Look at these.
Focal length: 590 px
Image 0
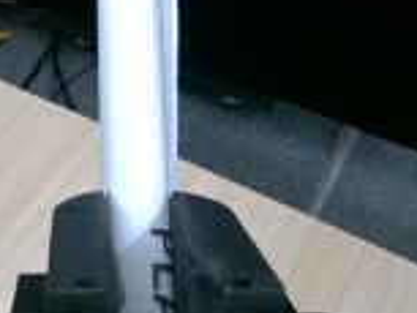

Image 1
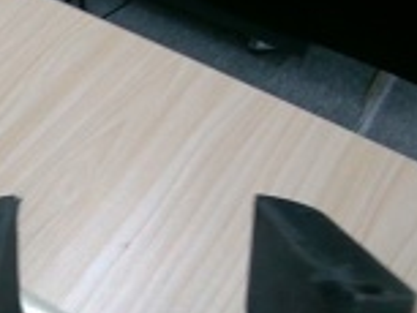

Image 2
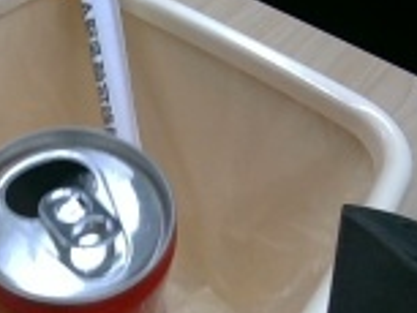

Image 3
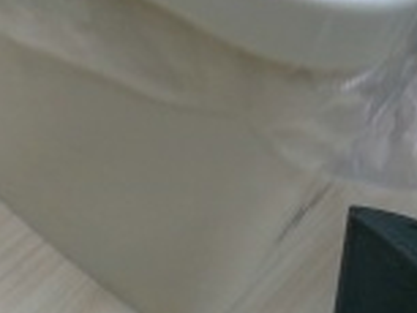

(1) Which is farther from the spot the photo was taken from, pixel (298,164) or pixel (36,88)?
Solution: pixel (36,88)
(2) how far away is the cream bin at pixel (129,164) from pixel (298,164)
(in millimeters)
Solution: approx. 52mm
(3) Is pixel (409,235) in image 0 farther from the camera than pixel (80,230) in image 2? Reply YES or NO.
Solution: YES
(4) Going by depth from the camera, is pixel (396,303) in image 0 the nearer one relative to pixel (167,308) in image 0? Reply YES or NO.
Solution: NO
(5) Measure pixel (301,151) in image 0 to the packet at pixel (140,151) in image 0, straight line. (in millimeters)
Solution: approx. 1235mm
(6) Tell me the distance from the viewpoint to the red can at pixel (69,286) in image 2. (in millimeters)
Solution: approx. 135mm
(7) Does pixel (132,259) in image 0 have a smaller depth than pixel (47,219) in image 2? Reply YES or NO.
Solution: YES
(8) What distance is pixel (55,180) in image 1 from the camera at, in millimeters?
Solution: approx. 352mm
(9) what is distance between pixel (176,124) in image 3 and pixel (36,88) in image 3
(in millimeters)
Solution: approx. 55mm
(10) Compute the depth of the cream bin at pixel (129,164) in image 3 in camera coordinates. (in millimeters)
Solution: approx. 182mm
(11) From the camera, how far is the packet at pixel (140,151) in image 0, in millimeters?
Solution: approx. 100mm
